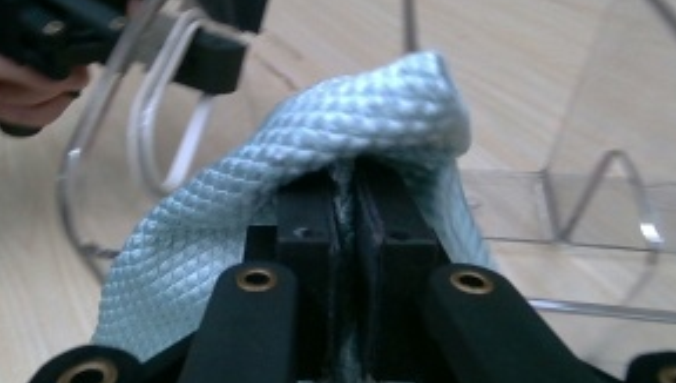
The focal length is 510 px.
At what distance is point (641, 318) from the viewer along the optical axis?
0.801 ft

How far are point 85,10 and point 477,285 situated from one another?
0.167m

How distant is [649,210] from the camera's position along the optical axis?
28.3 cm

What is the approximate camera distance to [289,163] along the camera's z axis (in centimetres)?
8.9

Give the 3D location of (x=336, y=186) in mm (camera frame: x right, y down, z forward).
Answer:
(0, -1, 95)

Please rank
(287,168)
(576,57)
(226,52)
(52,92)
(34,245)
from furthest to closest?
(576,57), (34,245), (52,92), (226,52), (287,168)

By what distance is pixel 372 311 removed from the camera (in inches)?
3.01

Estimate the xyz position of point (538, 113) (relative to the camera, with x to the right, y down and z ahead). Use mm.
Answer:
(125, -49, 334)

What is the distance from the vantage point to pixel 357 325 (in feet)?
0.278

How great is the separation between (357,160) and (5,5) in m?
0.144

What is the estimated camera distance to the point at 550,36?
1.279ft

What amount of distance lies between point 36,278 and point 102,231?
0.135ft

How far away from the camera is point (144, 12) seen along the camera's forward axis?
0.177 meters

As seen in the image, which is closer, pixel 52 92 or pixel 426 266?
pixel 426 266

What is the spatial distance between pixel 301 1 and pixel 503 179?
245mm

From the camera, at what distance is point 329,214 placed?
0.083m

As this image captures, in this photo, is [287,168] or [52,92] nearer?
[287,168]

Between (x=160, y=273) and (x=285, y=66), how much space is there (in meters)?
0.290

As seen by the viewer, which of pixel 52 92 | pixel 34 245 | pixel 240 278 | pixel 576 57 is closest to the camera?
pixel 240 278

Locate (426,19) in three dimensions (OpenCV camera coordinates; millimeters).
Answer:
(70, -138, 412)

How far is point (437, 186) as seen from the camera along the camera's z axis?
10.0 cm

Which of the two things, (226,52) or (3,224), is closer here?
(226,52)

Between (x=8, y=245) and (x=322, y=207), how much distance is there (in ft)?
0.875
